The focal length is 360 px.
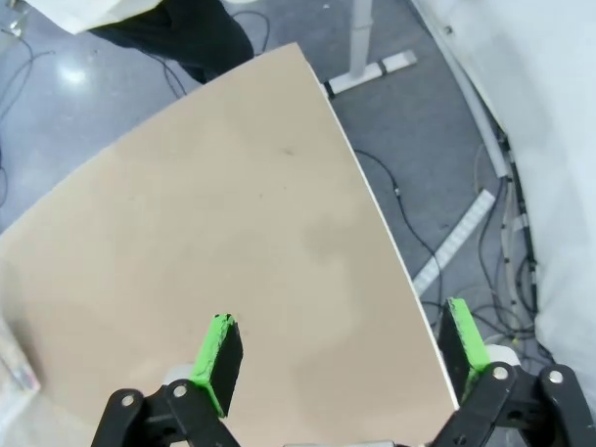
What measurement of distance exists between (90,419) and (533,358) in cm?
162.2

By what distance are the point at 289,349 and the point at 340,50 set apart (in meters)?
1.319

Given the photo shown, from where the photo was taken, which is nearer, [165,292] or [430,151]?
[165,292]

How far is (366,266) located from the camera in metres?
0.401

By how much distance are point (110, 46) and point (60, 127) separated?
49.3 cm

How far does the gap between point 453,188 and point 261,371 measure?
116.6 centimetres

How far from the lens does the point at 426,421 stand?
38.2 cm

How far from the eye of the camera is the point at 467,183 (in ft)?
4.299

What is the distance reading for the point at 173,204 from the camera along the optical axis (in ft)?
1.413

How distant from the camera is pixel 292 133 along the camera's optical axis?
418 mm

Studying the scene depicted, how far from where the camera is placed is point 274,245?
0.415m

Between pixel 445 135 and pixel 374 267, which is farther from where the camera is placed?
pixel 445 135

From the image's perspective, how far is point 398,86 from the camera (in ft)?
4.405

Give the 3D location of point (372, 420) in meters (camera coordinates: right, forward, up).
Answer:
(0.091, 0.386, -0.242)

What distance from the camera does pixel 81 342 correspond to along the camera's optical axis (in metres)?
0.443

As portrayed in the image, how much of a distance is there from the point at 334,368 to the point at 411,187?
1.059 metres

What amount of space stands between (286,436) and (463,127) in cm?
132.9

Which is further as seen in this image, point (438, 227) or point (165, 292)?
point (438, 227)

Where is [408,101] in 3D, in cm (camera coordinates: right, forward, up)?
(44.4, 133.8, 49.8)

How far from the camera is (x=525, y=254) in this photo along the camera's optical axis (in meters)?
1.268

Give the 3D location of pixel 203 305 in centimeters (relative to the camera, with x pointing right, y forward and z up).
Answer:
(-11.8, 42.2, -10.1)
